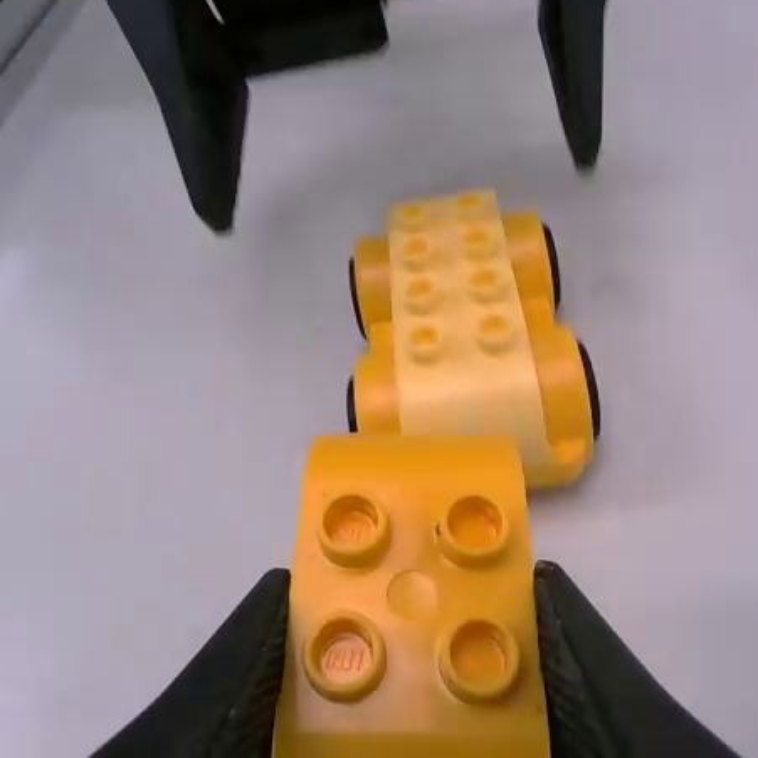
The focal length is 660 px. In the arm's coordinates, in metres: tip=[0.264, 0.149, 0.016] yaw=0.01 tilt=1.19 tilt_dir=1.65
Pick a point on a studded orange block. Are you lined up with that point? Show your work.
Studded orange block: at (414, 594)
Going straight down, the gripper lands at: (410, 604)
Offset right in the picture ≈ 0.003 m
Offset up in the picture ≈ -0.004 m
Picture right, in the arm's axes = (cos(yaw), sin(yaw)) = (cos(0.01), sin(0.01)) = (1.000, 0.010)
Picture up, in the arm's axes = (-sin(yaw), cos(yaw)) = (-0.010, 1.000)
Move = offset right × picture right + offset up × picture up = 0.003 × (1.000, 0.010) + (-0.004) × (-0.010, 1.000) = (0.003, -0.004) m
Goal = tip + move = (0.264, 0.149) + (0.003, -0.004) = (0.267, 0.145) m
Length of the move = √(0.003² + (-0.004)²) = 0.005 m
Lined up (within 0.02 m)? 0.005 < 0.02, so yes
